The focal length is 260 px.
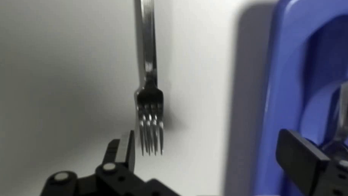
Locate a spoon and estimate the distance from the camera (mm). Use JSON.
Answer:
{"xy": [338, 149], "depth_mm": 300}

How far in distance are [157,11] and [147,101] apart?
0.083m

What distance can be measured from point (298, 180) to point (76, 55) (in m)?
0.199

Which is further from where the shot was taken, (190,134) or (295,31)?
(190,134)

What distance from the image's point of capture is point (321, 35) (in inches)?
9.82

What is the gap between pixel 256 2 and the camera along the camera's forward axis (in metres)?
0.242

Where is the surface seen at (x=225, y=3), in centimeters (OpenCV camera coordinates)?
(4.4, -8.3, 23.9)

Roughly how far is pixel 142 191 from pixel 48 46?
190mm

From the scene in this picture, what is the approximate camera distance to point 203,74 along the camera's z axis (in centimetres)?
25.9

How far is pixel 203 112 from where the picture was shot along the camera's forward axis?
273 millimetres

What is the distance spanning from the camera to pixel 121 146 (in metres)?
0.134

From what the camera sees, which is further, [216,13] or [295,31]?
[216,13]

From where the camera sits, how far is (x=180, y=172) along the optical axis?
0.295 m

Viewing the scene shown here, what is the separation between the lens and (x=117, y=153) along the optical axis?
127 mm

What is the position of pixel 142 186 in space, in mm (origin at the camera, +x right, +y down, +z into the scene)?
(-12, 32, 93)

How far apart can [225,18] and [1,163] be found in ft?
0.880

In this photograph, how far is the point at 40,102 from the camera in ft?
0.804

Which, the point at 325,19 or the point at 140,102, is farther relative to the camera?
the point at 140,102
